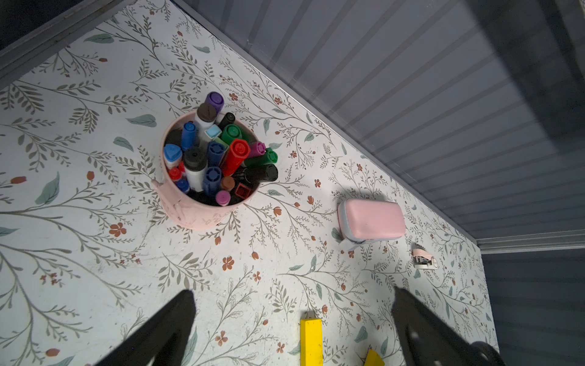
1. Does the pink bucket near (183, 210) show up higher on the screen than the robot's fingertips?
yes
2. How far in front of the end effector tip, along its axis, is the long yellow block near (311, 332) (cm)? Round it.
~11 centimeters
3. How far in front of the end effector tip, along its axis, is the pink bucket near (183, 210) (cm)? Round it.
~10 centimeters
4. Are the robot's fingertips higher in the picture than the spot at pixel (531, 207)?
no
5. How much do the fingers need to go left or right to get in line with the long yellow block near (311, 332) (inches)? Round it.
right: 1 inch
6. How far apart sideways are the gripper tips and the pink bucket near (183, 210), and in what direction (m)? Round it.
left: 0.10 meters
